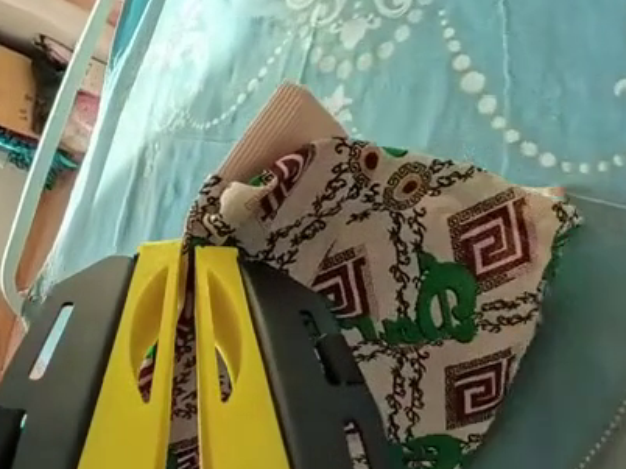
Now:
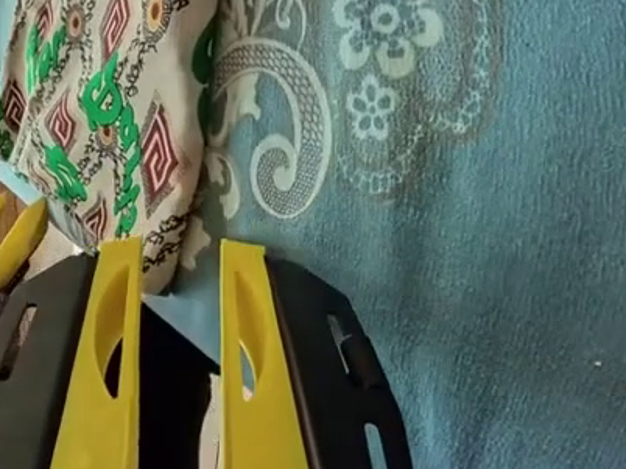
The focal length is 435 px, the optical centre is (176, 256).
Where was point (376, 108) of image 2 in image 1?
out of view
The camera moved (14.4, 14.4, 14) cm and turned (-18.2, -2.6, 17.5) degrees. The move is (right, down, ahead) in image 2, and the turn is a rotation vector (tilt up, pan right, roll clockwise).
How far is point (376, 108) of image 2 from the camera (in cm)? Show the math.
Same point in image 1: out of view, so can't triangulate
Estimated depth ≈ 12.8 cm
